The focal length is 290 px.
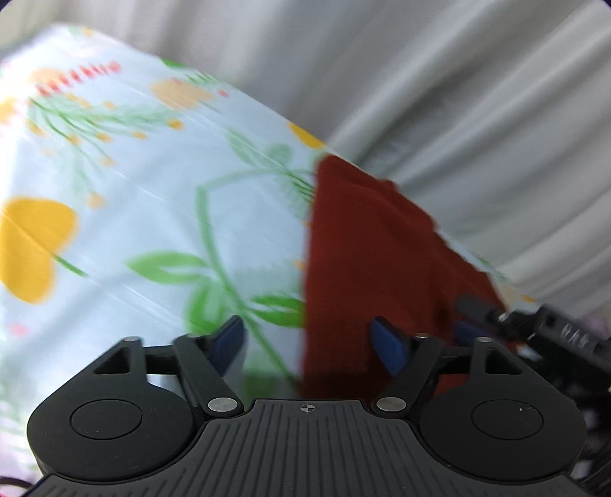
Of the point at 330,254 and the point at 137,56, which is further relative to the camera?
the point at 137,56

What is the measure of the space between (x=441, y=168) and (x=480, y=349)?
396mm

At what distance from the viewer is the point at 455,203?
17.60 inches

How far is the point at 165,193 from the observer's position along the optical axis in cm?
19.7

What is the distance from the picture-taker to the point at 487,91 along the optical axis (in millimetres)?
295

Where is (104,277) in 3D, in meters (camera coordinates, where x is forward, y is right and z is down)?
(0.141, -0.122, 0.015)

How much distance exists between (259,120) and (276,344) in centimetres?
25.1

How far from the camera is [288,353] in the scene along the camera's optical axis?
181mm

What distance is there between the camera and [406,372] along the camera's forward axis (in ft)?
0.240

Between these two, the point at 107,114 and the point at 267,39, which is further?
the point at 267,39

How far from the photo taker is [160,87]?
0.829 ft

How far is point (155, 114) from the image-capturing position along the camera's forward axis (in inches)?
9.06

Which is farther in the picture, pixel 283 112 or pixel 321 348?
pixel 283 112

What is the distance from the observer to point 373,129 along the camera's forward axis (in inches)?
13.66

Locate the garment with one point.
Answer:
[382,247]

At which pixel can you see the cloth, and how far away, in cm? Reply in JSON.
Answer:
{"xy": [134, 190], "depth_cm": 18.2}

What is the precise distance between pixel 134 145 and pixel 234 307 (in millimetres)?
163

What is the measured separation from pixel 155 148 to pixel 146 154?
12 millimetres

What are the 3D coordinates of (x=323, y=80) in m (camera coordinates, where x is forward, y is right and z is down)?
(0.328, 0.023, -0.226)
